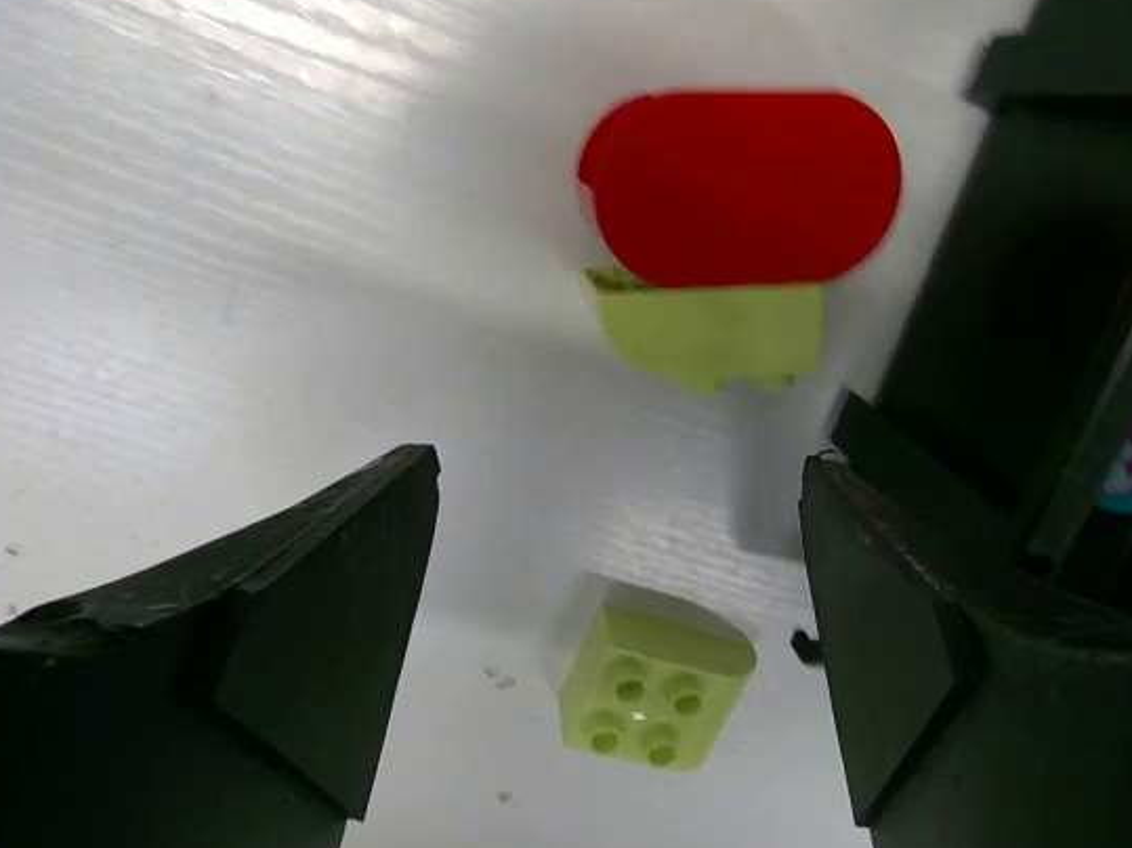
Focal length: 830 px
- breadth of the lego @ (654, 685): 4.3 cm
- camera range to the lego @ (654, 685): 20.7 cm
